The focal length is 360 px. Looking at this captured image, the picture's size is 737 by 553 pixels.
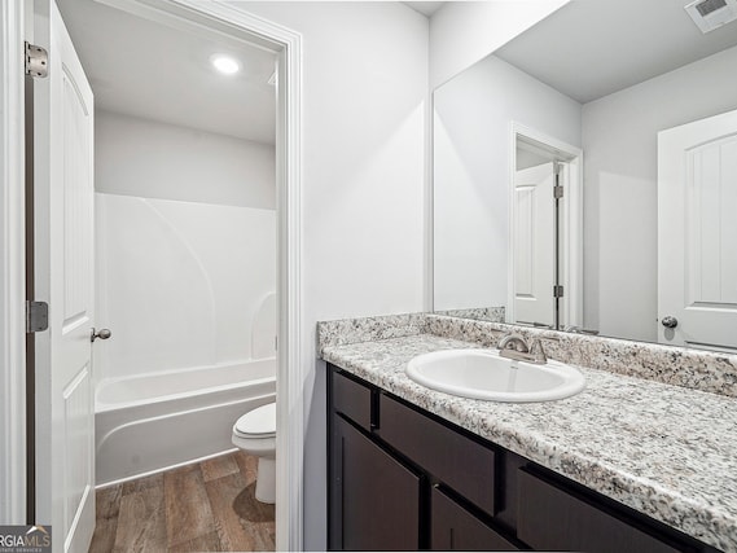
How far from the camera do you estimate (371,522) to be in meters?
1.10

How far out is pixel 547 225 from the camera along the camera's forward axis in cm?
126

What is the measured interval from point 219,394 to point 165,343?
0.73m

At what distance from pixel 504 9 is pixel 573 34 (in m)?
0.32

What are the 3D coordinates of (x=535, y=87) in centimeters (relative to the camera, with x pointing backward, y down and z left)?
(-129, -70, -62)

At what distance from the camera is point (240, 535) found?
1646 millimetres

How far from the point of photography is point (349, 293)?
145cm

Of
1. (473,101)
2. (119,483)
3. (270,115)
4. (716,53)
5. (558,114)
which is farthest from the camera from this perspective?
(270,115)

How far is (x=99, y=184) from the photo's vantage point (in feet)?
8.45

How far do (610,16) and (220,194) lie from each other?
2799 millimetres

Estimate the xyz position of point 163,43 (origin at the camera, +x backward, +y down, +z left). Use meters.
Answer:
(-1.78, -1.14, 0.99)

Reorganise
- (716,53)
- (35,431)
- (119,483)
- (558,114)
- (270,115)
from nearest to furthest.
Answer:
(716,53)
(35,431)
(558,114)
(119,483)
(270,115)

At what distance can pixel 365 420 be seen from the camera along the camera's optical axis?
1123mm

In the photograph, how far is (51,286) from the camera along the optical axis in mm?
1011

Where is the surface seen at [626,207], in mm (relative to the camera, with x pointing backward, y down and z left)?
(-1018, -203, -764)

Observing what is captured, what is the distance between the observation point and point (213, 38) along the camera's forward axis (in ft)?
4.20

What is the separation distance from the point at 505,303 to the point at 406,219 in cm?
57

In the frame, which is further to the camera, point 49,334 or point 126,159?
point 126,159

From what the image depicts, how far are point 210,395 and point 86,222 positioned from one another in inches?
53.4

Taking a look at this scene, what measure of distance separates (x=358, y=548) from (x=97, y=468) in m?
1.71

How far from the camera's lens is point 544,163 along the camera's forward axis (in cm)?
124

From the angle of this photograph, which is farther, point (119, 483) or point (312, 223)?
point (119, 483)

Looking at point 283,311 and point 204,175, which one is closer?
point 283,311
